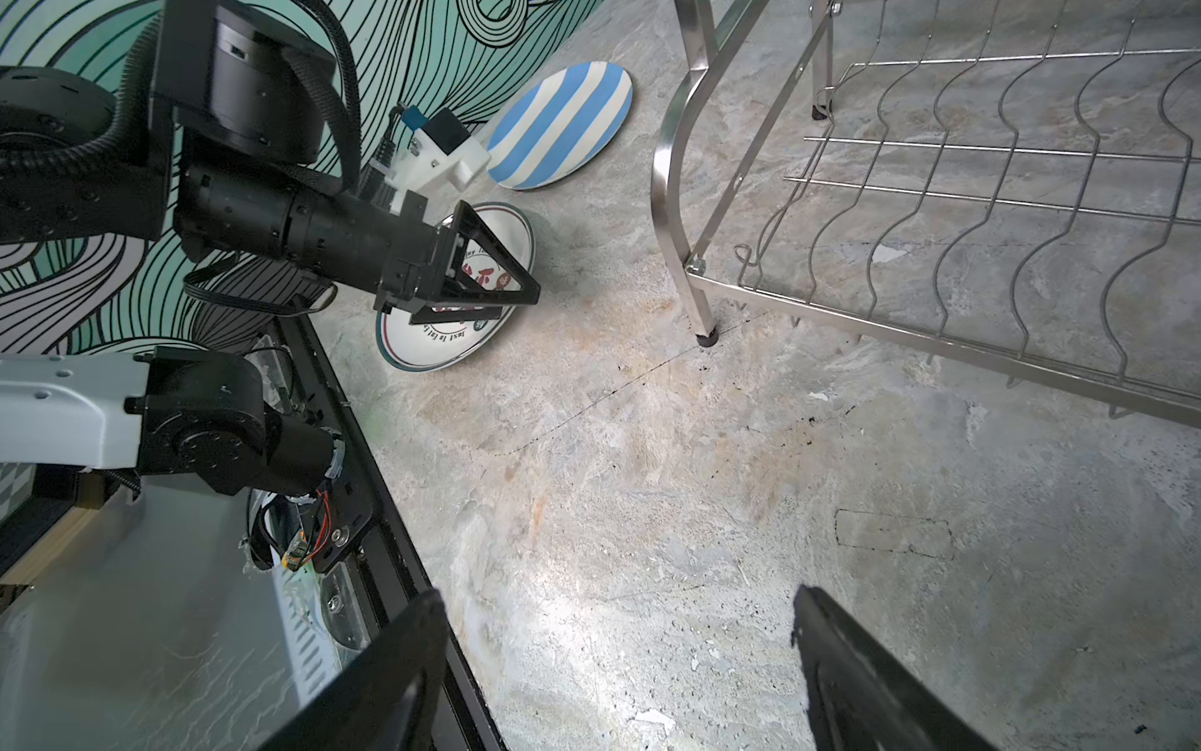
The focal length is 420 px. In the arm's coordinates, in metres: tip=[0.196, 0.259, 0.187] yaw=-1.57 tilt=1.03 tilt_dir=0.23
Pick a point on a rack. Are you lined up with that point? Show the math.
Rack: at (982, 228)
Where the gripper would land if lowered straight down: (730, 620)
Gap right in the image ≈ 0.196 m
Gap up in the image ≈ 0.211 m
Image right, in the arm's axes = (cos(yaw), sin(yaw)) = (cos(-1.57), sin(-1.57)) = (0.001, -1.000)
Image up, in the arm's axes = (-sin(yaw), cos(yaw)) = (1.000, 0.001)
Move = gap right * image right + gap up * image up = 0.196 * (0.001, -1.000) + 0.211 * (1.000, 0.001) = (0.211, -0.196) m
New position = tip + move = (0.196, 0.259) + (0.211, -0.196) = (0.407, 0.063) m
Distance to move = sqrt(0.211^2 + (-0.196)^2) = 0.288 m
Lined up (within 0.02 m)? 0.288 >= 0.02, so no
